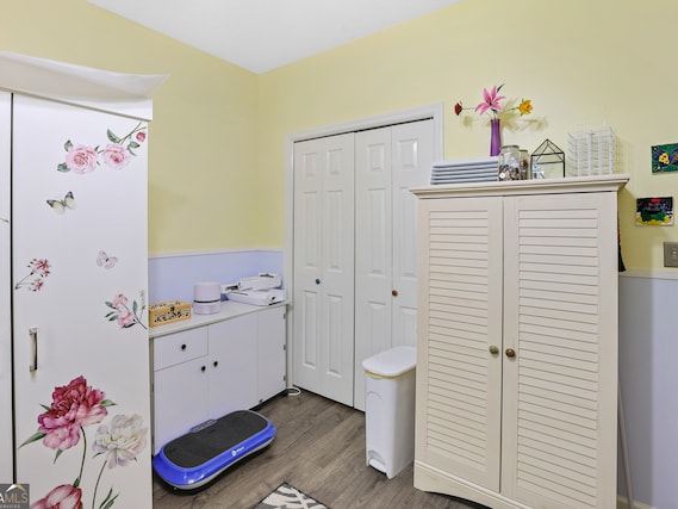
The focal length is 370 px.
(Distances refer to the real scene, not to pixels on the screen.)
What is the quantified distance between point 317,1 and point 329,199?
129 cm

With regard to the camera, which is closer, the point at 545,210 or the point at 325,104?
the point at 545,210

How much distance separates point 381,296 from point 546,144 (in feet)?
4.50

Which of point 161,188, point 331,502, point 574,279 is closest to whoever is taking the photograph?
point 574,279

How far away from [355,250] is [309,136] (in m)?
1.02

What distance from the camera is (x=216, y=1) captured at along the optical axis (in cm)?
222

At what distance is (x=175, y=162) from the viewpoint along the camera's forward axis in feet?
8.80

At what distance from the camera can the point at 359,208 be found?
2734mm

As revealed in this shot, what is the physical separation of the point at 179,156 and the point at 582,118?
8.37 ft

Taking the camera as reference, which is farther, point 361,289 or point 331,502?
point 361,289

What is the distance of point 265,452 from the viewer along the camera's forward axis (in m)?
2.25

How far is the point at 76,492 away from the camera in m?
1.52

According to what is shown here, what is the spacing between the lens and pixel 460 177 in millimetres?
1941

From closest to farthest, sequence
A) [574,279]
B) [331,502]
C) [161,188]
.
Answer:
[574,279] < [331,502] < [161,188]

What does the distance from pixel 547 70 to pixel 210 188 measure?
2395mm

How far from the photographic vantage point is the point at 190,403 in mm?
2265

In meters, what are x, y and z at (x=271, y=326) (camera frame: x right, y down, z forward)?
(-0.53, 0.56, 2.86)

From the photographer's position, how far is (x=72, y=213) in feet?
4.87

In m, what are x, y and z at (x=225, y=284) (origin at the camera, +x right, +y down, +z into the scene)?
(-0.95, 0.25, 3.06)

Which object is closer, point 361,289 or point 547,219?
point 547,219

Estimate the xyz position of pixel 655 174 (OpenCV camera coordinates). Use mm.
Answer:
(1467, -369, 1719)

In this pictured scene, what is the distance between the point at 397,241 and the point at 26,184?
1.99 m

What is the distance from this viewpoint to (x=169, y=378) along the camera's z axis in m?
2.16
